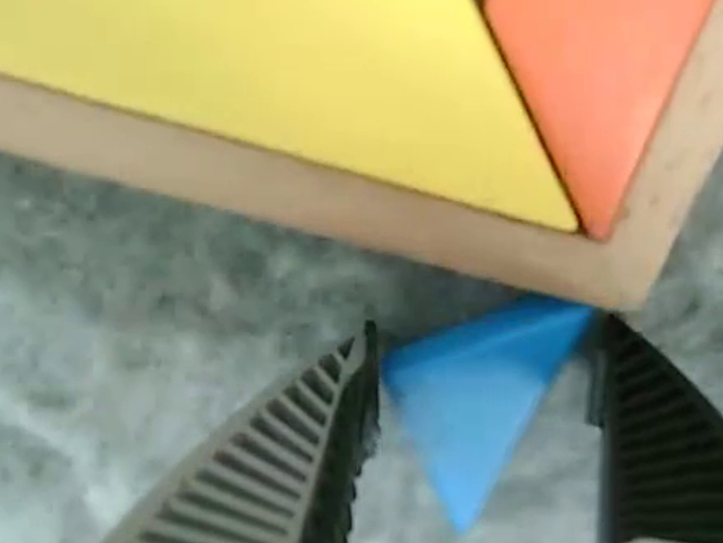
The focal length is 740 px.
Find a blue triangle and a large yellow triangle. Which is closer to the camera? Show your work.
Blue triangle: pixel (468, 419), depth ≈ 11.3 cm
Large yellow triangle: pixel (233, 8), depth ≈ 8.5 cm
Compare the depths: 8.5 < 11.3
Closer to the camera: large yellow triangle
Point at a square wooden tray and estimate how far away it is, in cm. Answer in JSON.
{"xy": [265, 180], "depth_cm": 9.4}
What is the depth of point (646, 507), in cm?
8.5
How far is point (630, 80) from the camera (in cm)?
9.1
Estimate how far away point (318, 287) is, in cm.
11.2
